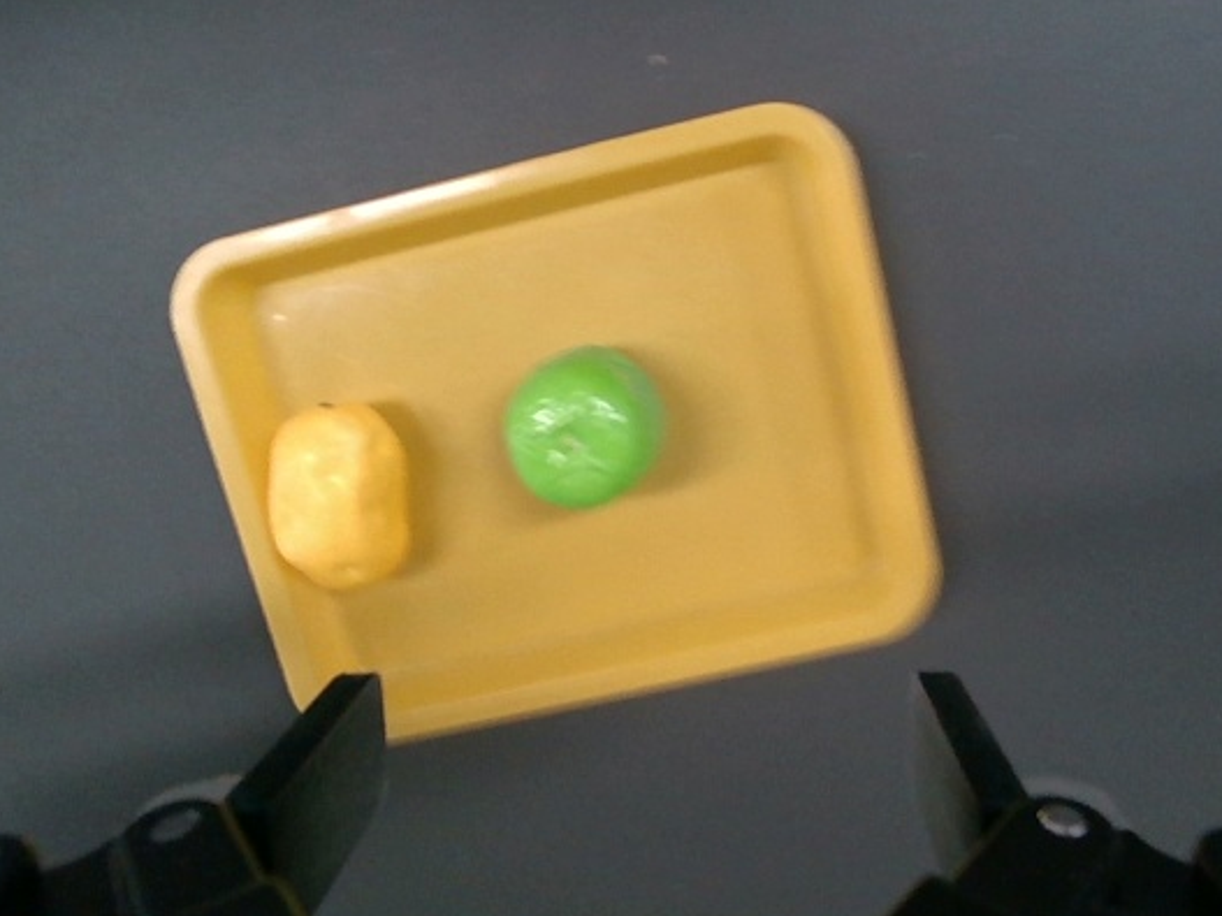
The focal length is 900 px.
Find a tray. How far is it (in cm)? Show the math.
Position in the image: (701, 246)
Endpoints: (231, 511), (895, 355)
Size in the image = sqrt((895 - 231)^2 + (511 - 355)^2) = 682 px
Actual size ≈ 32.8 cm
Depth = focal length * actual size / size in the image = 900 * 32.8 / 682 = 43.3 cm
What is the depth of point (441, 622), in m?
0.47
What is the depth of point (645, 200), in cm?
44.2
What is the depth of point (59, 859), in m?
0.50
